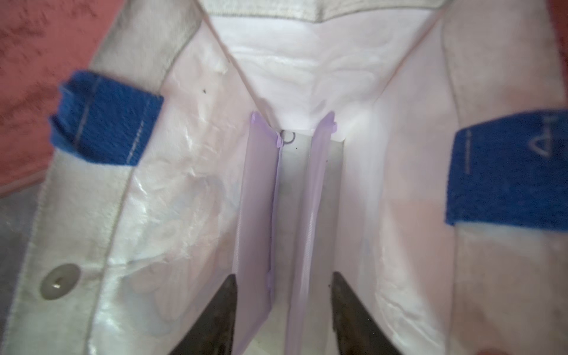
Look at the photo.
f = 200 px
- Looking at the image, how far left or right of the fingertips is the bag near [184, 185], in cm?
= left 7
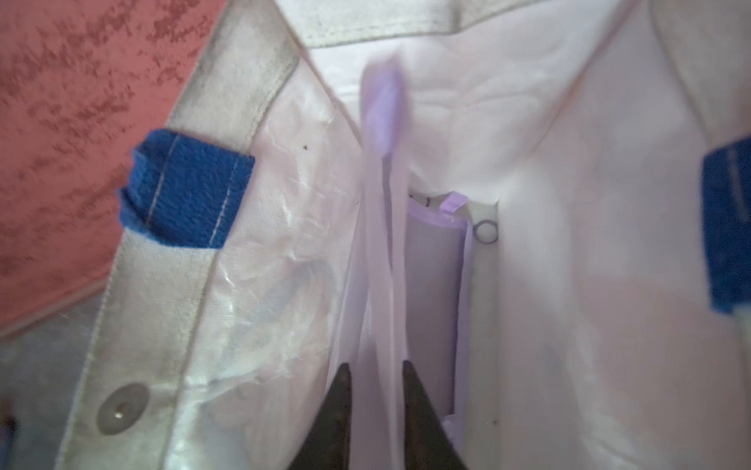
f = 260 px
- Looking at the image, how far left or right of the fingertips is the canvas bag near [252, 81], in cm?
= left 5
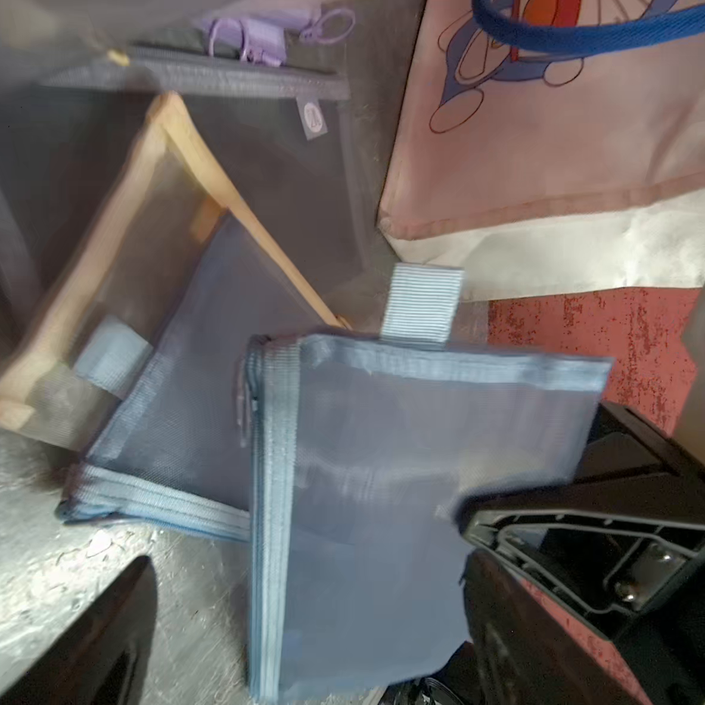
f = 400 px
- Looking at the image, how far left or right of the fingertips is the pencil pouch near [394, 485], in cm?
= right 3
